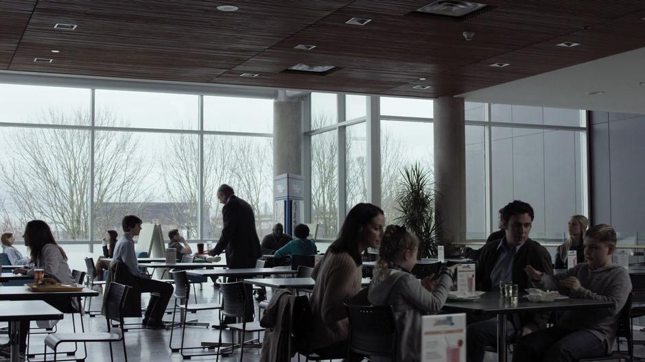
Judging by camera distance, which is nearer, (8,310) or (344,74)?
(8,310)

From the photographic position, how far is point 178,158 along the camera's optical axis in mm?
16953

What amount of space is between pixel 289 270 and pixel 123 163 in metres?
9.29

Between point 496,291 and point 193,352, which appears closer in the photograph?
point 496,291

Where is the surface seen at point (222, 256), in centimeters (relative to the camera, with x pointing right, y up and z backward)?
(-228, -172, -1753)

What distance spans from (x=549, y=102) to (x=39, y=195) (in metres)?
10.3

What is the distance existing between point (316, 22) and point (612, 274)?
3935 millimetres

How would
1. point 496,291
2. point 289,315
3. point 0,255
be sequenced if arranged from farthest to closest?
point 0,255 → point 496,291 → point 289,315

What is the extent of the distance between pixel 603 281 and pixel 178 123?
13568 mm

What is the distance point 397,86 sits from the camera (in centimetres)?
1073

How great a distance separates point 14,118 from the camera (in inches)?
614

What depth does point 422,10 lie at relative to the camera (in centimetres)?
692

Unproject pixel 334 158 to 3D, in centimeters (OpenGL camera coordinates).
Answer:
(26, 50, -1669)

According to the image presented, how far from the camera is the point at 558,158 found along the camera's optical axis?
1689cm

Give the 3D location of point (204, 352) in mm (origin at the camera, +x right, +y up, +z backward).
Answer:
(-1132, -1637, -7332)

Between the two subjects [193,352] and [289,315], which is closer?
[289,315]

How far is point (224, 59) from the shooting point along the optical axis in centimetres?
897

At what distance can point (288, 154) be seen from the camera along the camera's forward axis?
17.5 meters

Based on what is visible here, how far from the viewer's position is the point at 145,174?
16.6m

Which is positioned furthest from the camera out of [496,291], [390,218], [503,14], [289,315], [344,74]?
[390,218]

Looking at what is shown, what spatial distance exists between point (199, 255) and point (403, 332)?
754cm

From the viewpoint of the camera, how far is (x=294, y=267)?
948cm

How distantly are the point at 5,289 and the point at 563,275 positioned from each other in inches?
164
